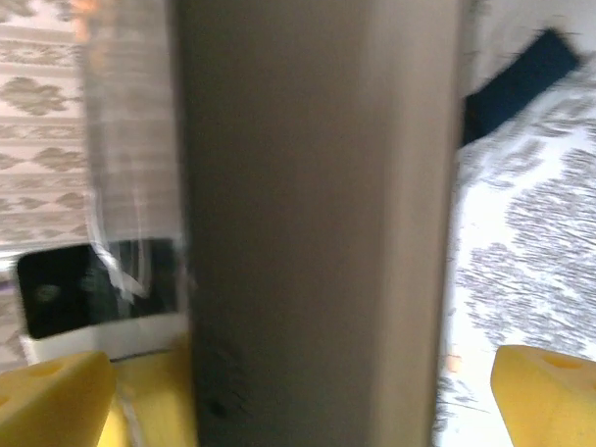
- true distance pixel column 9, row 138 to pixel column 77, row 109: 11.4 cm
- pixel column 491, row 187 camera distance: 20.4 cm
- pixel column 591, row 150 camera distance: 15.6 cm
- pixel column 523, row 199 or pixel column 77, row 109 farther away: pixel column 77, row 109
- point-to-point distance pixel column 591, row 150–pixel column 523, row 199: 3.7 cm
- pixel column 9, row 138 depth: 50.8 cm
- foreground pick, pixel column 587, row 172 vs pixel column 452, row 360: pixel column 587, row 172
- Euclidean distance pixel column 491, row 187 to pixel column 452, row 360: 11.1 cm
